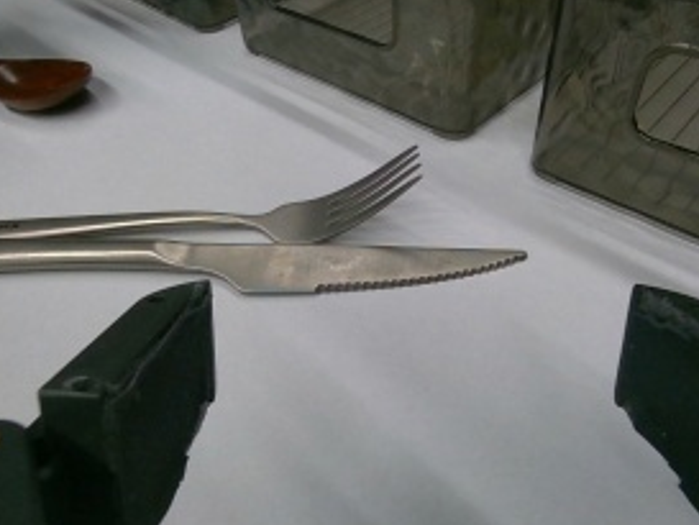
Depth of point column 431, row 37 from the viewer? 8.4 inches
How far back from point column 661, row 516 is point column 277, row 331 along the optical axis? 1.9 inches
how far away is point column 75, row 398 from point column 277, row 331 4.5 inches
Depth of point column 431, row 172 from the viewer? 8.7 inches
Point column 11, row 129 to point column 661, row 516, how far? 12.1 inches
What is the depth value of point column 503, row 405? 5.8 inches
